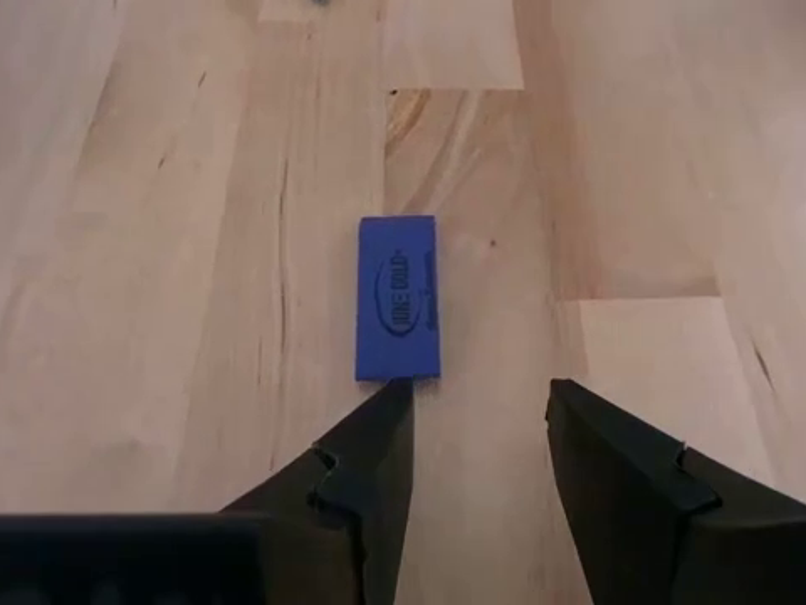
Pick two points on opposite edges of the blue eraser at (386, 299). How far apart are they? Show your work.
Actual size ~ 1.9 cm
Edge pixels: (358, 299), (435, 299)
Apparent size = 435 - 358 = 77 px
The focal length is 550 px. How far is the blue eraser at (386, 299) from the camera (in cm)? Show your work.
Distance = focal length * actual size / apparent size = 550 * 1.9 / 77 = 13.6 cm
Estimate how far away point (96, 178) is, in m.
0.161
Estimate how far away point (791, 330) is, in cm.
14.5
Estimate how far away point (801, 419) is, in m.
0.134
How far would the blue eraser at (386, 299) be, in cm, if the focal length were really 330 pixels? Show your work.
Distance = focal length * actual size / apparent size = 330 * 1.9 / 77 = 8.1 cm
